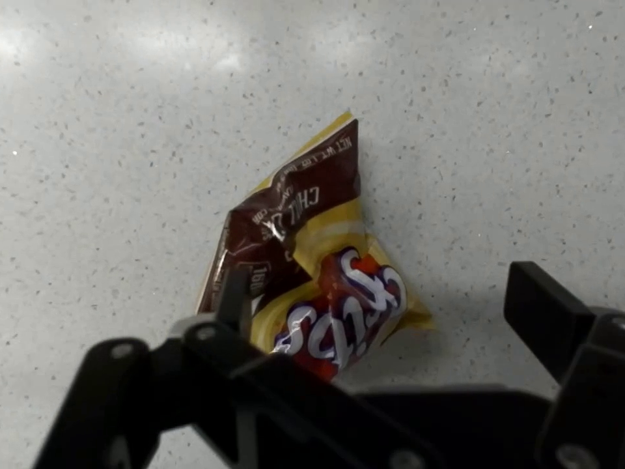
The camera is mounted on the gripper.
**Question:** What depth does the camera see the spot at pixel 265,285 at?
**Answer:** 220 mm

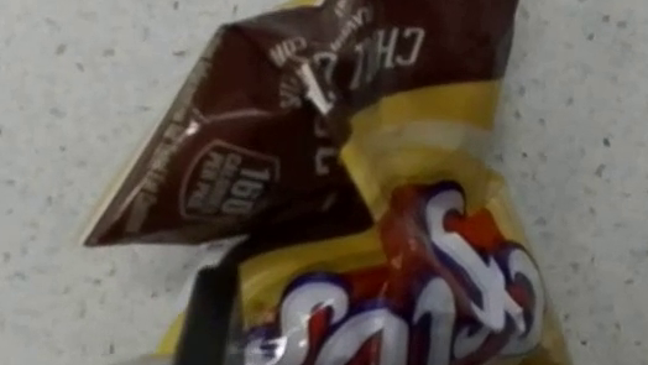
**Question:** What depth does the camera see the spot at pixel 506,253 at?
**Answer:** 202 mm

